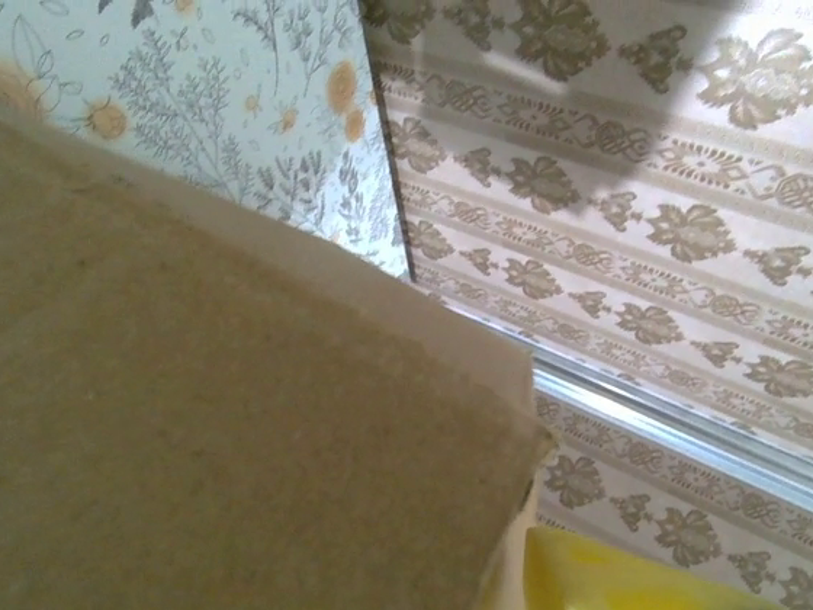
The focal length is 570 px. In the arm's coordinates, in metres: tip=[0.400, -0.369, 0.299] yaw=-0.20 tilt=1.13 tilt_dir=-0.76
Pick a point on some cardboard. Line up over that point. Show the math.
Cardboard: pixel (343, 446)
Going straight down, the gripper lands: left of the picture
Gap right in the picture ≈ 0.008 m
Gap up in the picture ≈ 0.008 m
Picture right, in the arm's axes = (cos(yaw), sin(yaw)) = (cos(-0.20), sin(-0.20)) = (0.980, -0.199)
Picture up, in the arm's axes = (-sin(yaw), cos(yaw)) = (0.199, 0.980)
Move = gap right × picture right + gap up × picture up = 0.008 × (0.980, -0.199) + 0.008 × (0.199, 0.980) = (0.009, 0.006) m
New position = tip + move = (0.400, -0.369) + (0.009, 0.006) = (0.409, -0.363) m
Distance to move = √(0.009² + 0.006²) = 0.011 m
Lined up before the move (within 0.02 m)? 0.011 < 0.02, so yes
